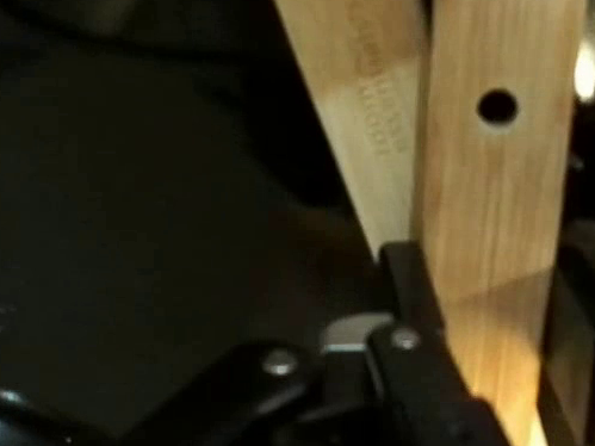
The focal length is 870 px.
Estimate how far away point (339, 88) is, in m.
0.158
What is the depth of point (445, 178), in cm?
15.5
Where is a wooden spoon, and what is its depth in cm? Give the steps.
Location: (500, 184)
Edges: (417, 220), (561, 228)
Apparent size = sqrt((561 - 417)**2 + (228 - 220)**2) = 144 px
Actual size ~ 2.6 cm
Depth = focal length * actual size / apparent size = 870 * 2.6 / 144 = 15.7 cm
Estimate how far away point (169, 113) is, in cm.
17.8
